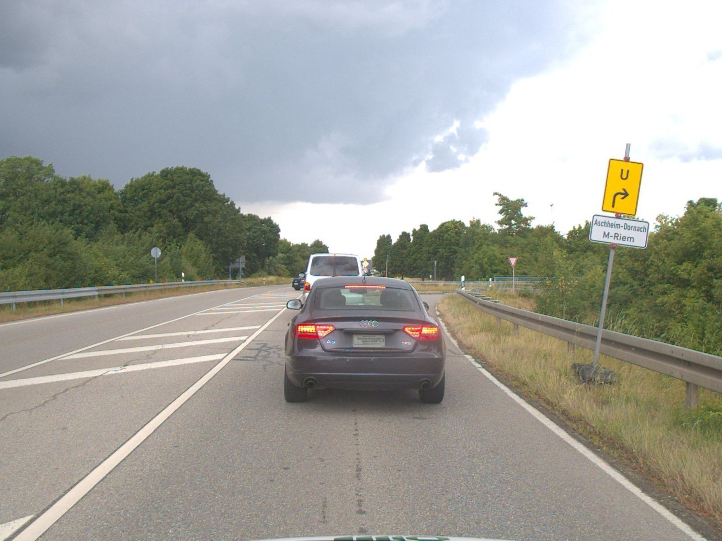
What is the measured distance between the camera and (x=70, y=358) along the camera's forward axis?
39.4ft

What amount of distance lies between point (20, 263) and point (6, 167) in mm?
56005

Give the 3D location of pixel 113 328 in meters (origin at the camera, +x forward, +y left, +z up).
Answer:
(18.23, 6.21, -1.39)

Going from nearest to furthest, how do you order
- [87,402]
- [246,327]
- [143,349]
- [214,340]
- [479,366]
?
[87,402] → [479,366] → [143,349] → [214,340] → [246,327]

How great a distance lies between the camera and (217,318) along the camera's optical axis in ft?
72.5

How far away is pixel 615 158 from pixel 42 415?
701 centimetres

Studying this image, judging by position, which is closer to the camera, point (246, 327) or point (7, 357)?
point (7, 357)

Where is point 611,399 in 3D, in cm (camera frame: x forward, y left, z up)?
(761, -260, -128)

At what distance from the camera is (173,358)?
12168 millimetres

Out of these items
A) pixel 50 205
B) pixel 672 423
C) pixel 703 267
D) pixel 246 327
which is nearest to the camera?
pixel 672 423

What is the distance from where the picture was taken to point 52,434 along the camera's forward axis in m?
6.53

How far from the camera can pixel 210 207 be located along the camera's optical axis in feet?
250

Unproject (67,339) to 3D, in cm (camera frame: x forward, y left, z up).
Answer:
(1514, 613, -136)

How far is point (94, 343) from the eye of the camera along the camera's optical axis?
47.2 feet

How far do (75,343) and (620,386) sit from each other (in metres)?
10.6

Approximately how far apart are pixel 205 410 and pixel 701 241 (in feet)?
88.8

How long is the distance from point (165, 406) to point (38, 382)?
8.21 feet

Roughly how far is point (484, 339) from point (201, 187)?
2583 inches

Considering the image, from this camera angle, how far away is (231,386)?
944cm

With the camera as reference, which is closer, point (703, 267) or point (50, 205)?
point (703, 267)

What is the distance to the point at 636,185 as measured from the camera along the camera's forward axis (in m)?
8.78

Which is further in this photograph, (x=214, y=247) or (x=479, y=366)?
(x=214, y=247)

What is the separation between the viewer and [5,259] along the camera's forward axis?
2798 cm
